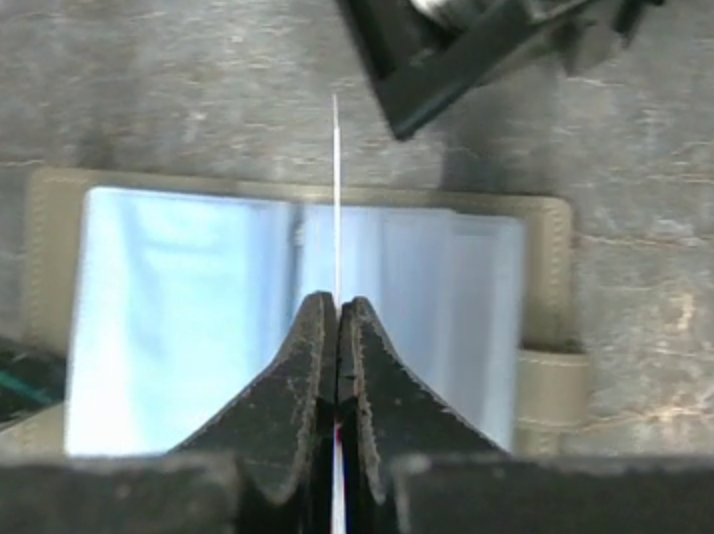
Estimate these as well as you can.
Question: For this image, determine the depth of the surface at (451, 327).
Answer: 217 mm

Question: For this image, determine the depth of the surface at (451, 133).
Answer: 232 mm

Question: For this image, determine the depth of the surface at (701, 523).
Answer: 34 mm

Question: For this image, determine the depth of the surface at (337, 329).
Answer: 131 mm

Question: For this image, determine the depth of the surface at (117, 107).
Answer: 256 mm

